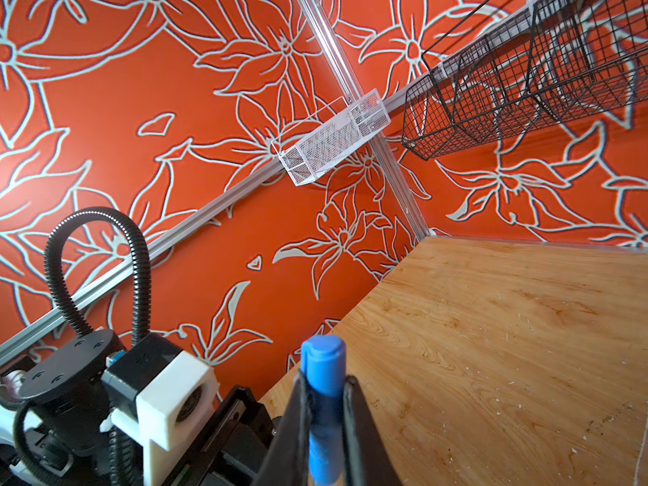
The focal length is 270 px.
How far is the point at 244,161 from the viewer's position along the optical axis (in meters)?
0.69

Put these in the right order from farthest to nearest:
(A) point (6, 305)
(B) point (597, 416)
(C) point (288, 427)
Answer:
(A) point (6, 305) → (B) point (597, 416) → (C) point (288, 427)

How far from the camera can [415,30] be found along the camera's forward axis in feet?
1.79

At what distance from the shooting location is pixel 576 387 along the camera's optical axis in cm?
34.5

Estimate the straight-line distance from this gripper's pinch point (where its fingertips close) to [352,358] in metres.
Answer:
0.56

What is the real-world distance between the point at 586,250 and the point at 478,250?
20.1 centimetres

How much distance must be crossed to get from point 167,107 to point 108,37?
157 mm

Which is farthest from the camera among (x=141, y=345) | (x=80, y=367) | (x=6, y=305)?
(x=6, y=305)

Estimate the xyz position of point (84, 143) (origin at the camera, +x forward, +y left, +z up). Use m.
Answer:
(0.559, 0.491, 0.191)

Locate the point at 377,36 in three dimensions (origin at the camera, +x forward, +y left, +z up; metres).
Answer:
(0.626, -0.126, 0.456)

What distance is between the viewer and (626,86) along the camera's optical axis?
0.36 metres

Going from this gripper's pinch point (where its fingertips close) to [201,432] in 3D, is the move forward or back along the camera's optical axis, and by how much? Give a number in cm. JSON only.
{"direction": "forward", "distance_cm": 10.0}

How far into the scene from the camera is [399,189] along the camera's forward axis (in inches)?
33.98

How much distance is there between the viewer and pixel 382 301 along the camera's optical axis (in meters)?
0.73

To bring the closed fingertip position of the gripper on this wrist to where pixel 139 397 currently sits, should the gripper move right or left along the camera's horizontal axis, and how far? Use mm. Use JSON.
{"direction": "left", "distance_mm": 89}

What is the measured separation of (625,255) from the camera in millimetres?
443

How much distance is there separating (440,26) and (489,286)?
0.48 metres

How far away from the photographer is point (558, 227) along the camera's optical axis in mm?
551

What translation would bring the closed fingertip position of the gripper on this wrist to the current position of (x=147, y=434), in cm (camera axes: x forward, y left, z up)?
(4.4, 8.8, -4.2)

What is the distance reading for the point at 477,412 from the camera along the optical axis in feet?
1.27

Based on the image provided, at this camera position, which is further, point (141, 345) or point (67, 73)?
point (67, 73)

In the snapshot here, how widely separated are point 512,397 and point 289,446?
17.22 inches

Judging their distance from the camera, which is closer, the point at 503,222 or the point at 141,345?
the point at 141,345

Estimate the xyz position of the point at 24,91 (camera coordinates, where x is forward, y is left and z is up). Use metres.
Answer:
(0.518, 0.572, 0.273)

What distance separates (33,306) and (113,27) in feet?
1.83

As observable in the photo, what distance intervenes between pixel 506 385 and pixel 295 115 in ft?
2.31
